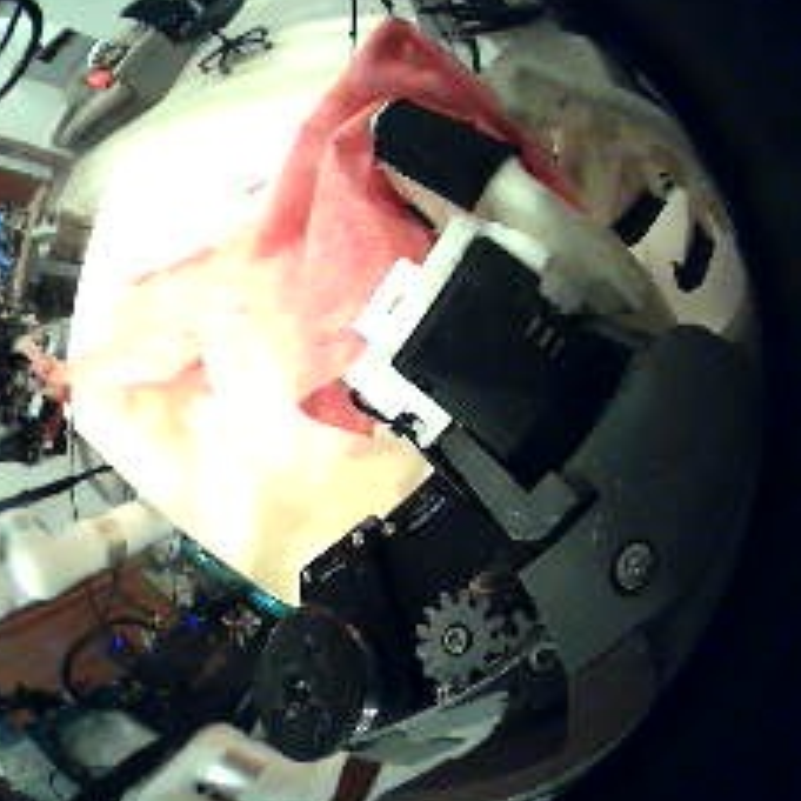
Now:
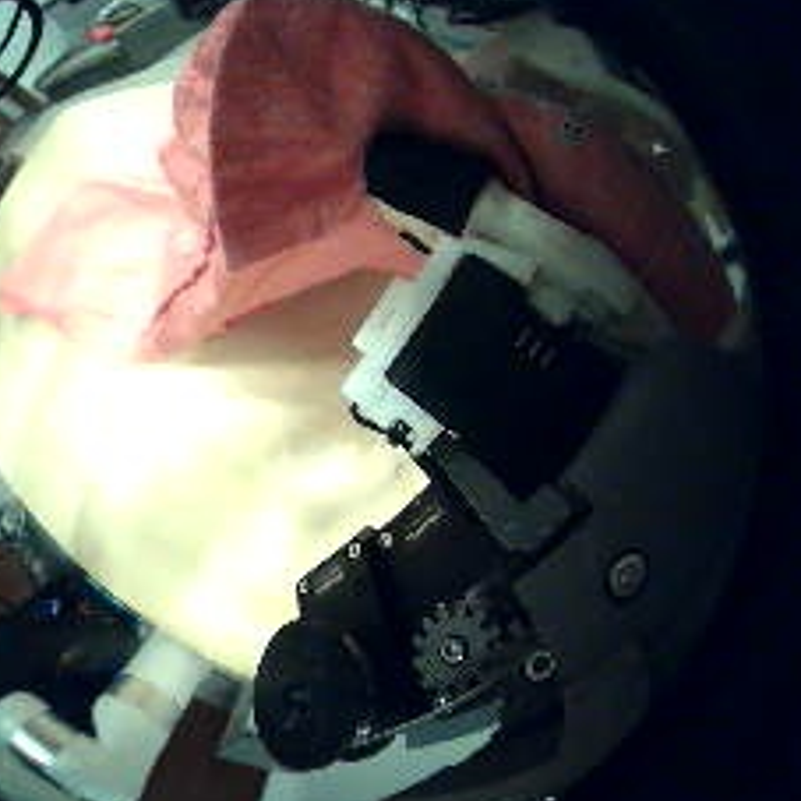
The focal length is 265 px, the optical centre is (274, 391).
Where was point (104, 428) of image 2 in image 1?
[290, 453]
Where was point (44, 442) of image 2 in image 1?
[213, 474]
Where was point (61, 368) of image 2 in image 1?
[227, 402]
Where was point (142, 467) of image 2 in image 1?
[339, 484]
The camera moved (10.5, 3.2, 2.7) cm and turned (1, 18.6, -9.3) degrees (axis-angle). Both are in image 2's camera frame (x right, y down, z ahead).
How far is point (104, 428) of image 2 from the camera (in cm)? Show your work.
Match in image 1: (290, 453)
Lens distortion: too large to triangulate
Depth by eye ≈ 27.9 cm
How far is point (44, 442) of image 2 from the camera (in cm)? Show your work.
Match in image 1: (213, 474)
Lens distortion: too large to triangulate
Depth by eye ≈ 30.1 cm
